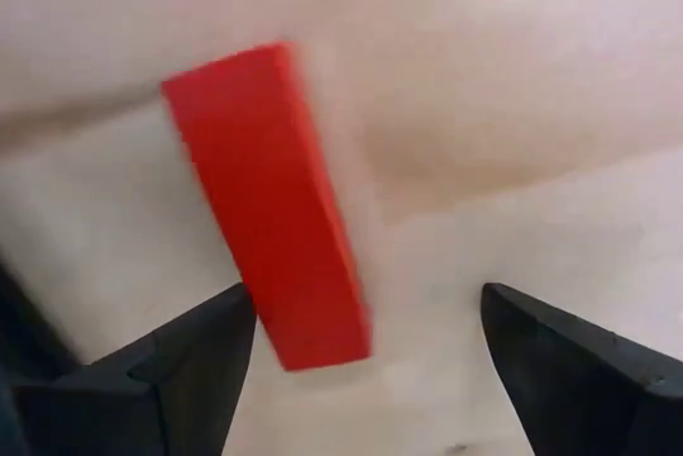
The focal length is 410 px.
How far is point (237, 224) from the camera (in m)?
0.09
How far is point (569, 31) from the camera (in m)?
0.09
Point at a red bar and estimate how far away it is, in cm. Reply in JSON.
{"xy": [271, 202], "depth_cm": 9.1}
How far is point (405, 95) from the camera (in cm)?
9.6
